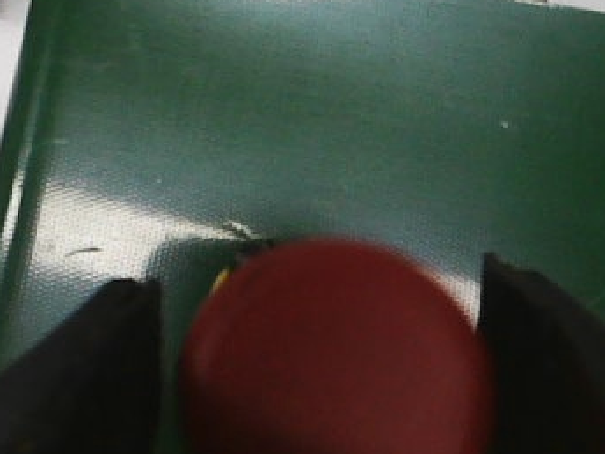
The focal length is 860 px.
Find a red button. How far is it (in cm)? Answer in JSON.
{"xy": [340, 389], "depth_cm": 10.0}
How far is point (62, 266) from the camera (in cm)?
17.6
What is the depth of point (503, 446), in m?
0.116
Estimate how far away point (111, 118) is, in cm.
18.1
